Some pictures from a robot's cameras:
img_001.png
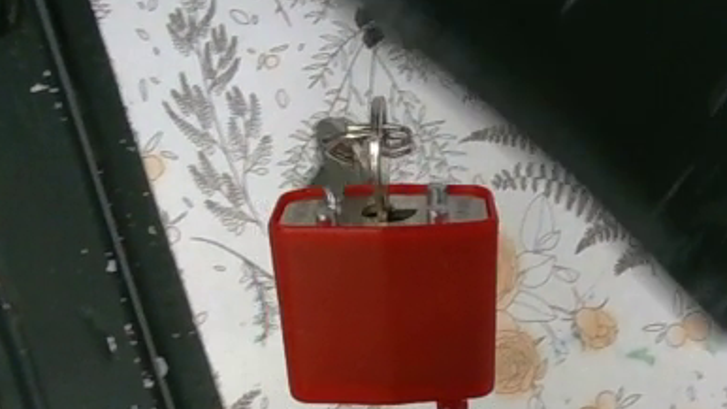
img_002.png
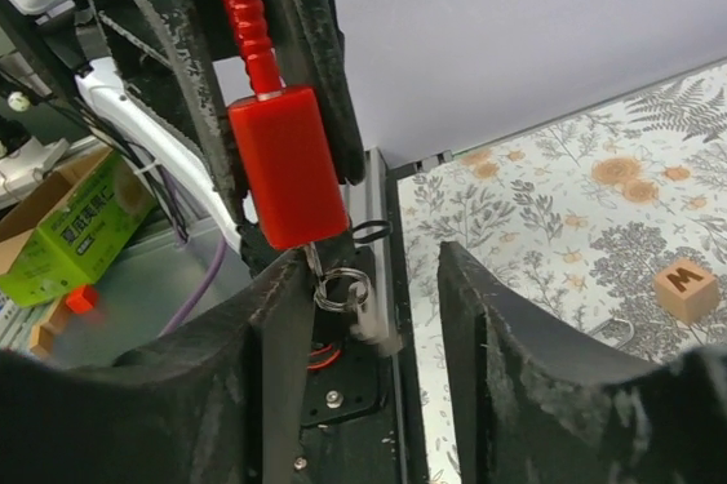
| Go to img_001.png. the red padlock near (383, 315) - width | 32mm |
